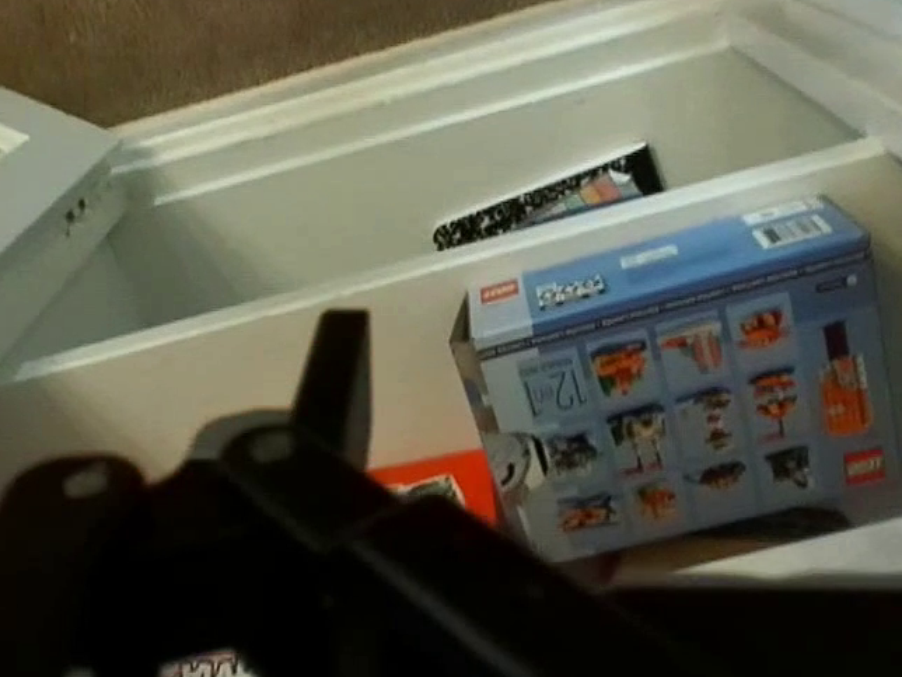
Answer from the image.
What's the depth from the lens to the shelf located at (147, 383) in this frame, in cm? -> Its depth is about 56.4 centimeters.
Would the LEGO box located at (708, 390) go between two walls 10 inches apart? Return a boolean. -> true
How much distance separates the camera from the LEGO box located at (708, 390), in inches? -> Somewhere near 19.7 inches.
